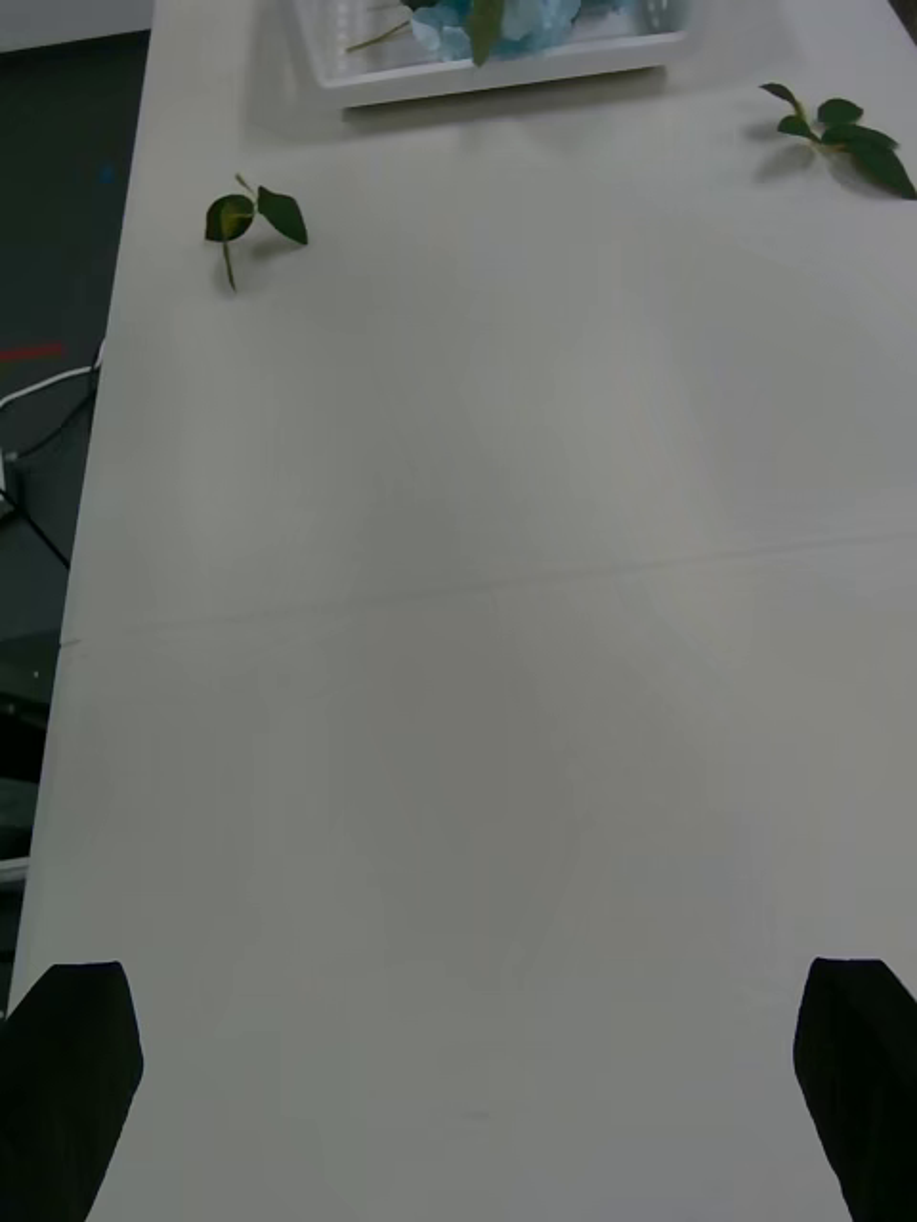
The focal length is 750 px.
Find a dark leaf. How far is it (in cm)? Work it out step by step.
Pixel: (285, 214)
Opposite edges: (258, 188), (307, 236)
Apparent size = sqrt((307 - 258)**2 + (236 - 188)**2) = 69 px
Actual size ~ 5.3 cm
Depth = focal length * actual size / apparent size = 750 * 5.3 / 69 = 57.6 cm
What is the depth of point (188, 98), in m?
0.75
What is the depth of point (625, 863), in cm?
40.0
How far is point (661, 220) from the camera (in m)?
0.60
